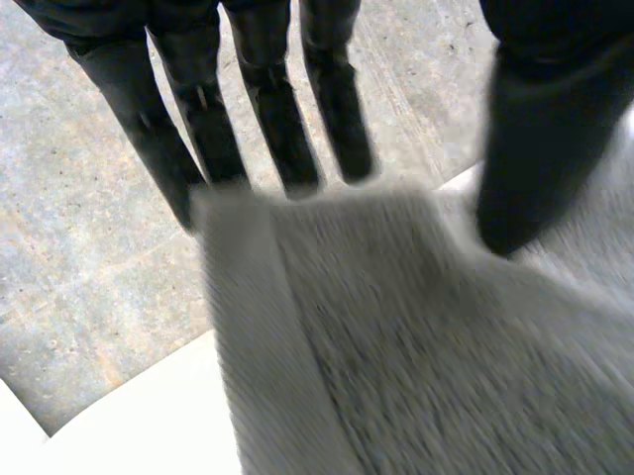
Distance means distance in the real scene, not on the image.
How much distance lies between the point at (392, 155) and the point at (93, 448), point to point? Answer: 45.2 centimeters
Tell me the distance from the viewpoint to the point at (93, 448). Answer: 34.6 centimeters
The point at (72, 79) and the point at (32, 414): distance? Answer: 37.9 centimeters
